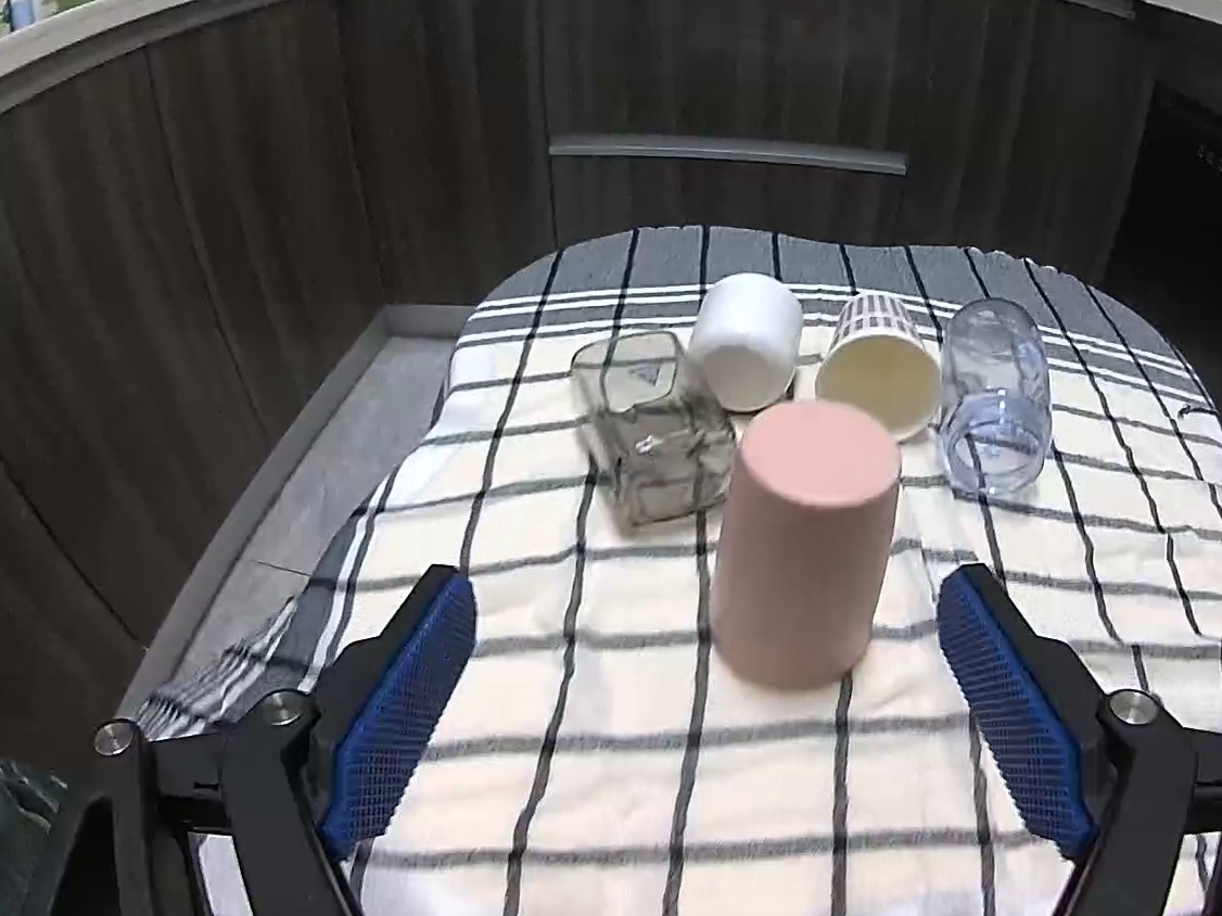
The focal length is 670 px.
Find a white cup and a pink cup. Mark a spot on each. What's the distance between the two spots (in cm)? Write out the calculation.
White cup: pixel (747, 330), depth: about 37.8 cm
Pink cup: pixel (807, 531), depth: about 21.6 cm
Difference across the image: about 8.2 cm
Depth difference = 37.8 - 21.6 = 16.2 cm
Distance = sqrt(difference across the image^2 + depth difference^2) = sqrt(8.2^2 + 16.2^2) = 18.2 cm
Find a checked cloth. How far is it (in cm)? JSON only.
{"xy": [633, 854], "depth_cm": 20.3}
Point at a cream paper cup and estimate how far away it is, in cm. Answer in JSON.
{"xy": [879, 369], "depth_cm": 37.1}
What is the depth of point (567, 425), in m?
0.40
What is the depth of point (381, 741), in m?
0.07
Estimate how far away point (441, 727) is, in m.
0.24
